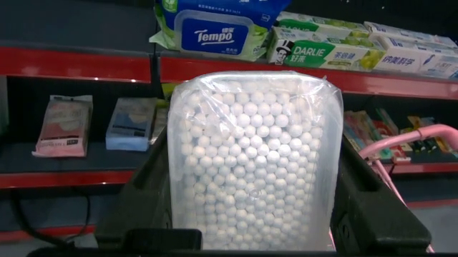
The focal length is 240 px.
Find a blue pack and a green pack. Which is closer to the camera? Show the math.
Blue pack: pixel (220, 28), depth ≈ 33.7 cm
Green pack: pixel (301, 48), depth ≈ 39.8 cm
Compare the depths: 33.7 < 39.8
Closer: blue pack
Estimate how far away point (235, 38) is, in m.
0.35
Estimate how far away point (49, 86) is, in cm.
73.3
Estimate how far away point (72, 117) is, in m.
0.69
